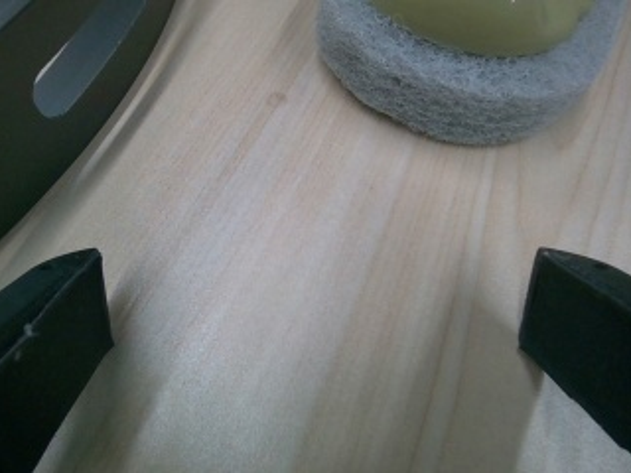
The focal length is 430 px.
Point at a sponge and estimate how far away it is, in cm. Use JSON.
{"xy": [470, 99], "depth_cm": 10.8}
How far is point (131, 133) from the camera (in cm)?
12.2
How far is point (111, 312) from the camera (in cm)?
9.8
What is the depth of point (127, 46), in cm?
12.5
